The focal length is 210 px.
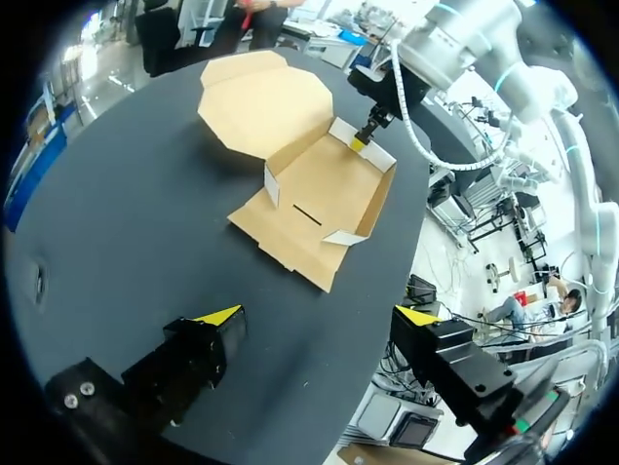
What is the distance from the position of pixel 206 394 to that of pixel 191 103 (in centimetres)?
45.5

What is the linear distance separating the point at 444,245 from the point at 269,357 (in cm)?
187.1

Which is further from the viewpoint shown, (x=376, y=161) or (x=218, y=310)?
(x=376, y=161)

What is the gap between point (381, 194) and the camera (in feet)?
1.006

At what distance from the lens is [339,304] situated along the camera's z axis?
23.9 centimetres

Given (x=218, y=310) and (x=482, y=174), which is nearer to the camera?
(x=218, y=310)

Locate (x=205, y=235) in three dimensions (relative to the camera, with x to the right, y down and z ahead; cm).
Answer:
(-12.1, 0.3, 21.6)

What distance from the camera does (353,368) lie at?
0.683ft

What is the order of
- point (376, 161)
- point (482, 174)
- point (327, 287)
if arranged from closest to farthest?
1. point (327, 287)
2. point (376, 161)
3. point (482, 174)

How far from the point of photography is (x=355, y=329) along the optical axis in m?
0.231

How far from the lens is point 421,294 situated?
1.139 m

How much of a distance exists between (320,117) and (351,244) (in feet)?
0.703

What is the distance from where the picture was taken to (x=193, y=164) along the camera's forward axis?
24.4 cm

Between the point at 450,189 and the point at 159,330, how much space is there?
1.504 meters

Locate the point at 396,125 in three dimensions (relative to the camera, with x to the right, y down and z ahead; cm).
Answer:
(25.7, -32.7, 51.9)

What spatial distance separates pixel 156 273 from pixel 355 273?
24.7cm

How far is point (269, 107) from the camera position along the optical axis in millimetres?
237

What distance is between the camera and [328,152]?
344mm

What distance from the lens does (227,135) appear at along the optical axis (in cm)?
19.7

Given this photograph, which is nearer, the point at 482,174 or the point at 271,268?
the point at 271,268

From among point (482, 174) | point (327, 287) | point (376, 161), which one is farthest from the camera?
point (482, 174)

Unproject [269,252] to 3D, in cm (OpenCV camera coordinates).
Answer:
(-4.3, 2.2, 21.8)

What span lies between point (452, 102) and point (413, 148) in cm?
344.3
